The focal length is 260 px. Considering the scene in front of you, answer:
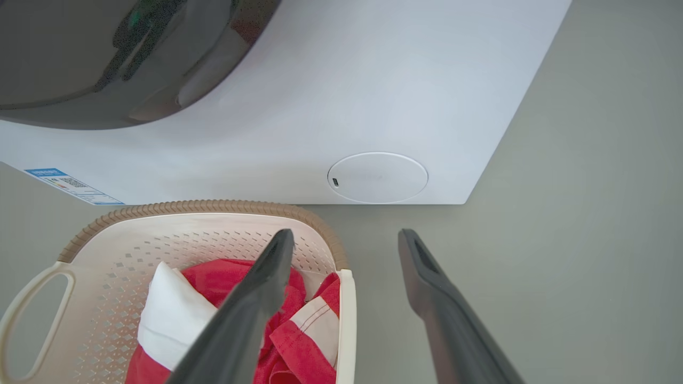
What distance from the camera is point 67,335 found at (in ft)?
0.80

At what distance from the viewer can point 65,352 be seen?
240 millimetres

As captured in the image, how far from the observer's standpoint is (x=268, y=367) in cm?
23.9

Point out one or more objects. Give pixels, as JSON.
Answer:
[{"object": "white washer", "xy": [384, 96]}]

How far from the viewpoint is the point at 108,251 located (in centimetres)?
27.0

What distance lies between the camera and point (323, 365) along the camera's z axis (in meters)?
0.23
